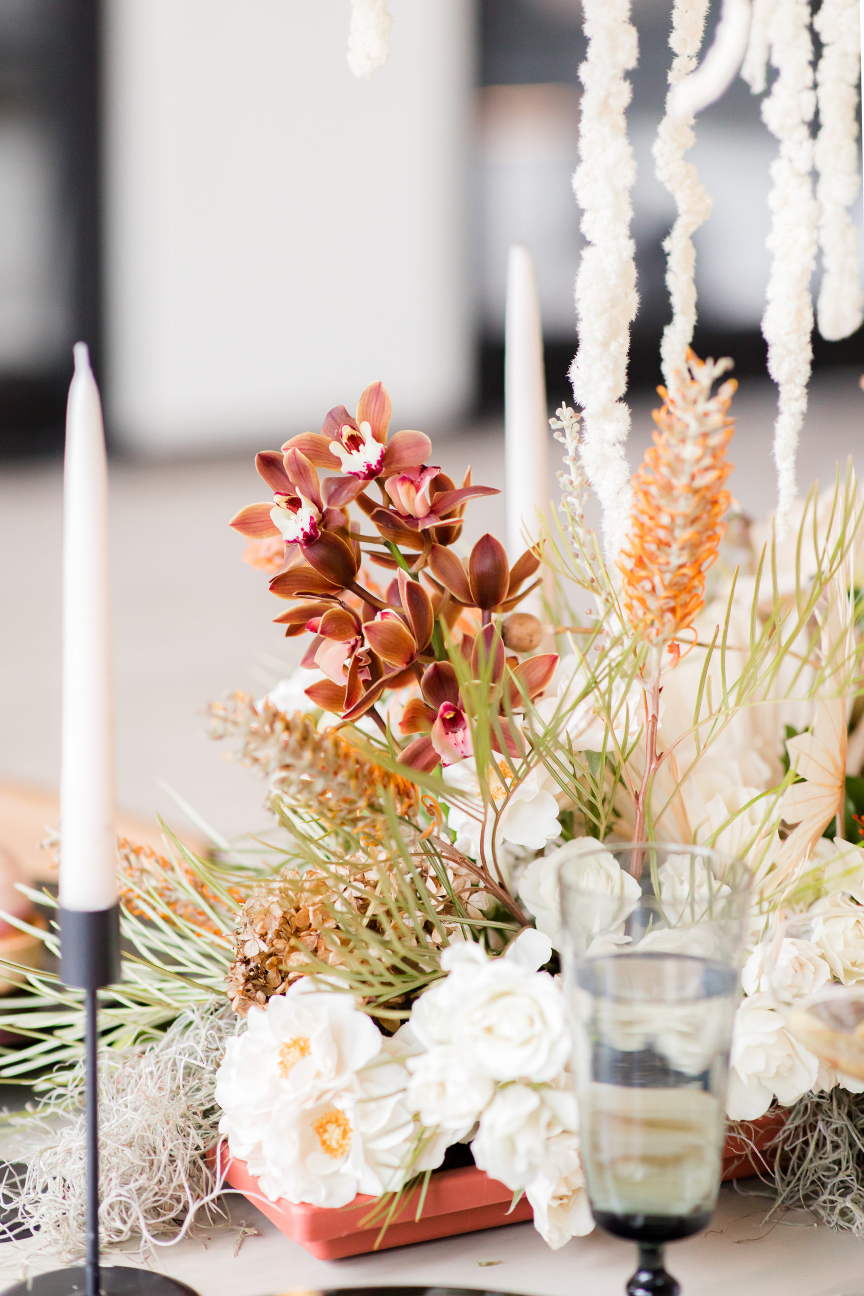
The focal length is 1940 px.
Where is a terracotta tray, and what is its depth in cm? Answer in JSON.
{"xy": [442, 1203], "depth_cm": 93.5}
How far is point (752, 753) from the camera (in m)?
1.166
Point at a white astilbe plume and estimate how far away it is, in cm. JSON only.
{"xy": [575, 495], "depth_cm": 97.0}
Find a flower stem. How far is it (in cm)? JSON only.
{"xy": [649, 765], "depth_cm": 92.0}
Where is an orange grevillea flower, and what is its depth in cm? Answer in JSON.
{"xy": [677, 504], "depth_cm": 82.4}
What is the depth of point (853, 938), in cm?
96.8
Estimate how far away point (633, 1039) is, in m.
0.804
